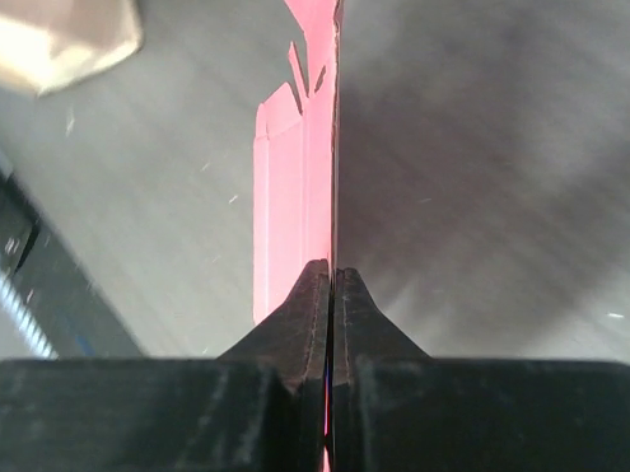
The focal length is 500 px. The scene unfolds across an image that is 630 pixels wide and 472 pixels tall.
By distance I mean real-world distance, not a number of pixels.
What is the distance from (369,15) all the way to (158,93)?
0.186m

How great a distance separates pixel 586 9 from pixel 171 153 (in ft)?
0.968

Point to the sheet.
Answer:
(302, 163)

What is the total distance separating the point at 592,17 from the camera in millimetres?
224

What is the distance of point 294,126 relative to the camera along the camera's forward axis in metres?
0.297

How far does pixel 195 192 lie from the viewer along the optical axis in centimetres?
38.2

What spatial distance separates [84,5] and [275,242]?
222mm

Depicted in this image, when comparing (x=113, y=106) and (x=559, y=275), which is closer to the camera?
(x=559, y=275)

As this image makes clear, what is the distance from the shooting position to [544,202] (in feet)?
0.819

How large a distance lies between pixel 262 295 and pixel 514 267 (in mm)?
171

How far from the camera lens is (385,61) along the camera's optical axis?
0.933 feet

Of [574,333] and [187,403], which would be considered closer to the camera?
[187,403]

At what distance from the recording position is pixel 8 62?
42.7 cm

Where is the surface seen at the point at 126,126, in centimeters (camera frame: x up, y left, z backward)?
(9.0, 15.5, -41.4)

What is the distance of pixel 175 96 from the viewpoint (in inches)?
14.93

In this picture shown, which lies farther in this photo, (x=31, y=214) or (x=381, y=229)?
(x=31, y=214)

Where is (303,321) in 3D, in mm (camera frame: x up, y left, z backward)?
(-16, 2, -97)

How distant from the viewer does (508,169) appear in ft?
0.841
